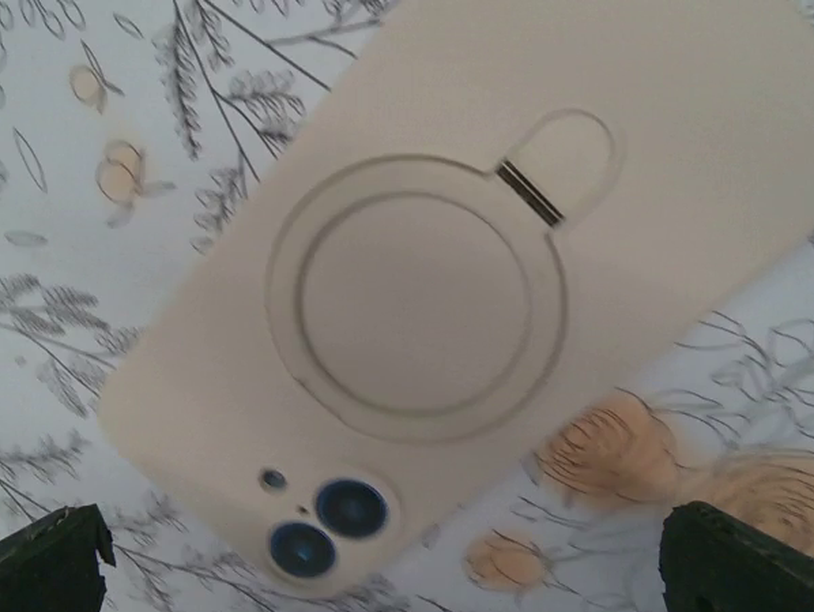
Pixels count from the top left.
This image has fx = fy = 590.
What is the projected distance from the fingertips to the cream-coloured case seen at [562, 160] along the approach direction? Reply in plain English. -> The cream-coloured case is 4 cm ahead.
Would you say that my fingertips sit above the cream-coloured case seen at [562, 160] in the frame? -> No.
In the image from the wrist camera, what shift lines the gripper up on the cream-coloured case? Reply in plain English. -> Adjust 3 cm to the right and 5 cm up.
